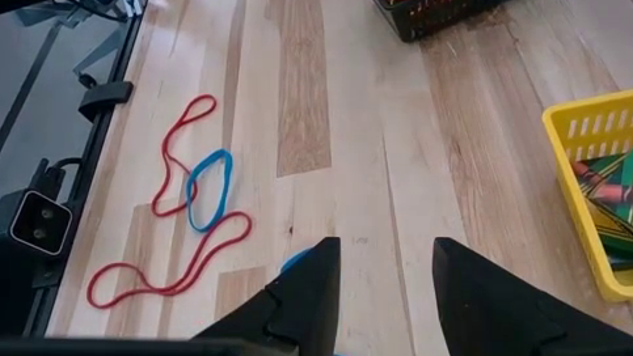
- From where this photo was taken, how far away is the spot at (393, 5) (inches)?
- Somewhere near 13.4 in.
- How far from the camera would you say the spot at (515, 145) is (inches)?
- Depth: 11.6 in.
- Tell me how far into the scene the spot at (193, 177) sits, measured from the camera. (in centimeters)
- That's 37.2 cm.
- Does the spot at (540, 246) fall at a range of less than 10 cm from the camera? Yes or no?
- No.
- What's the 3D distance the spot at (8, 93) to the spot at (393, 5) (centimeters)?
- Around 251.3 cm, point to point.
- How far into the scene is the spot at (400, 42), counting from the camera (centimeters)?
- Looks like 38.8 cm.
